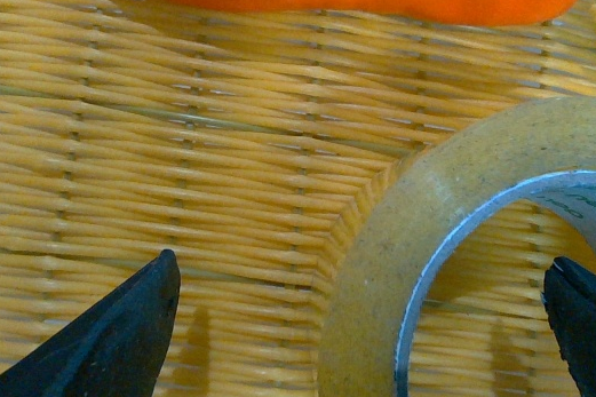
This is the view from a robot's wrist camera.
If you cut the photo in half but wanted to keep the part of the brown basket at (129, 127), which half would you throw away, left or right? right
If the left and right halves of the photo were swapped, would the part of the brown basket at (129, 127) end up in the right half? yes
